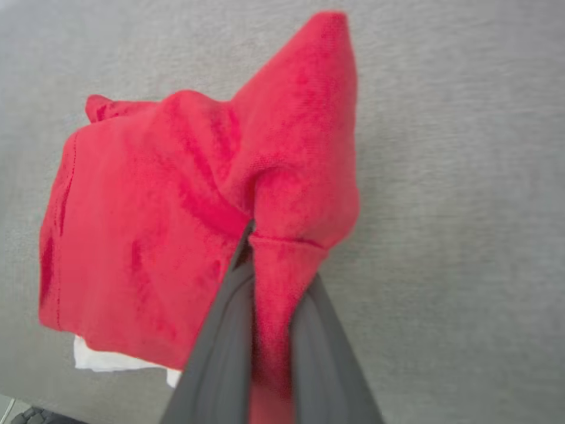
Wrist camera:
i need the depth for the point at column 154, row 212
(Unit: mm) 124 mm.
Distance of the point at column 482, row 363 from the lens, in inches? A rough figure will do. About 5 in from the camera.
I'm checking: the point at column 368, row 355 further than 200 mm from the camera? No
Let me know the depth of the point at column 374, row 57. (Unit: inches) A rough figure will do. Looks like 7 in.
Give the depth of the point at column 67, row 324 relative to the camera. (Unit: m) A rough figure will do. It's 0.16 m away.
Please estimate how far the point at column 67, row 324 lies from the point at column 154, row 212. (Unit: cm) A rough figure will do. I'd say 10 cm.
